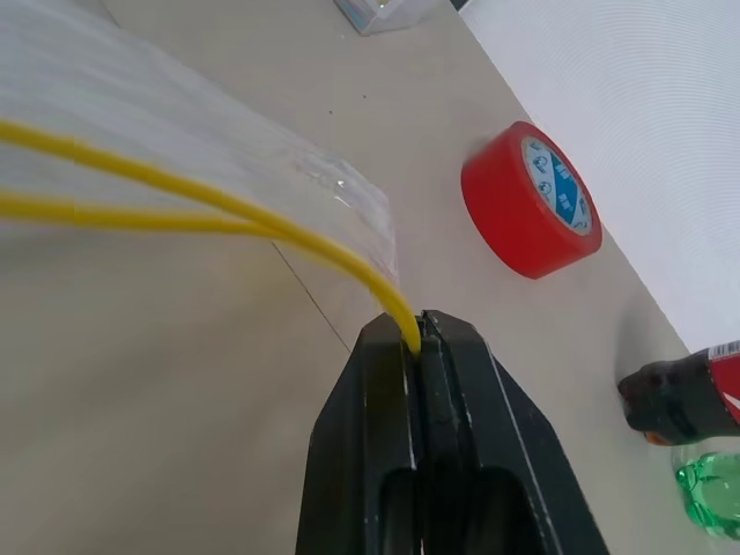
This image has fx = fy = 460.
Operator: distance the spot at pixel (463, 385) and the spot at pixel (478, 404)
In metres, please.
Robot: 0.003 m
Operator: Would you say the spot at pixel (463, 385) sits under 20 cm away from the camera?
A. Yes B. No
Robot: A
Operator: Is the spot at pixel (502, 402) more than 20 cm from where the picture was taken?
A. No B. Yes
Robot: A
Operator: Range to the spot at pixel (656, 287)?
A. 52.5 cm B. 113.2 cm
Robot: A
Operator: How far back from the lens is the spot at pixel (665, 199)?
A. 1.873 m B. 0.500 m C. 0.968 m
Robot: B
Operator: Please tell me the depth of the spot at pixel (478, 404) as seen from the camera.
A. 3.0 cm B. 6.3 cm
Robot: B
